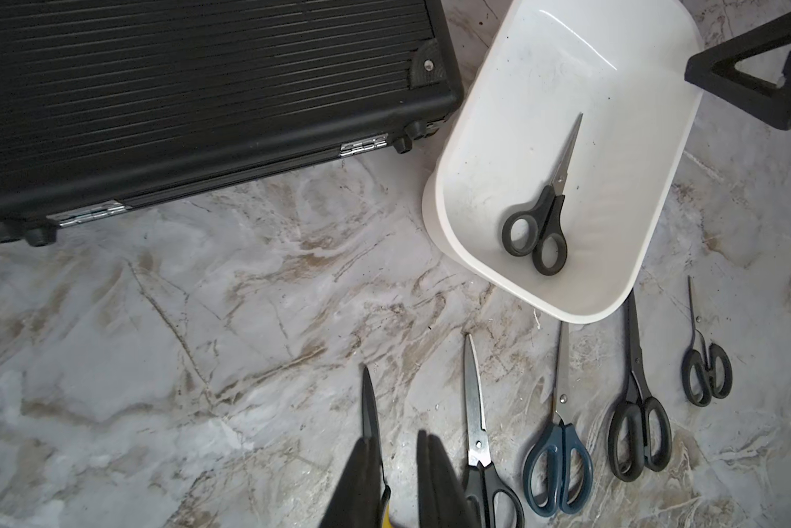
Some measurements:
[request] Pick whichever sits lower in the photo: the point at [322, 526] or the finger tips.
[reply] the point at [322, 526]
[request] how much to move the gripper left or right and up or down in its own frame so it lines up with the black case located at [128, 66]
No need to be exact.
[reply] 0.14 m to the left, then 0.08 m up
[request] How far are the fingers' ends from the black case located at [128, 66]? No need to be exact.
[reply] about 0.21 m
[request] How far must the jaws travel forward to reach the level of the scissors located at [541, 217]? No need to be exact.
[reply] about 0.21 m
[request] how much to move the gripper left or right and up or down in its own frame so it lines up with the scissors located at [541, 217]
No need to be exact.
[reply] 0.12 m to the right, then 0.02 m down
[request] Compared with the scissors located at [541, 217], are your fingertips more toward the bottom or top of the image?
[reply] bottom
